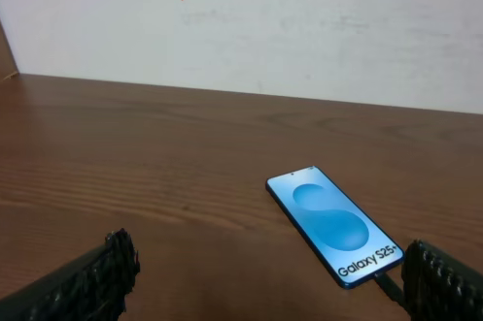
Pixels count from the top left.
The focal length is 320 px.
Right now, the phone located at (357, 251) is 22.7 cm from the gripper tips.
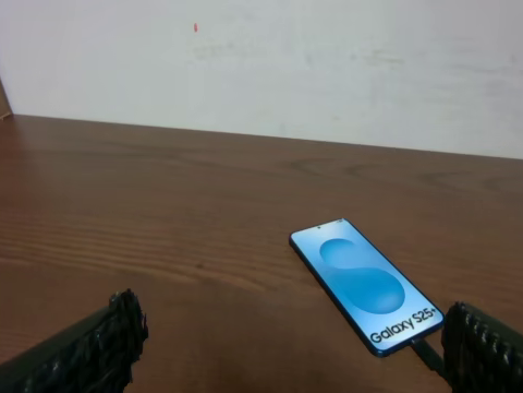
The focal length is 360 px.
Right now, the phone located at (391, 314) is 22.7 cm from the gripper tips.
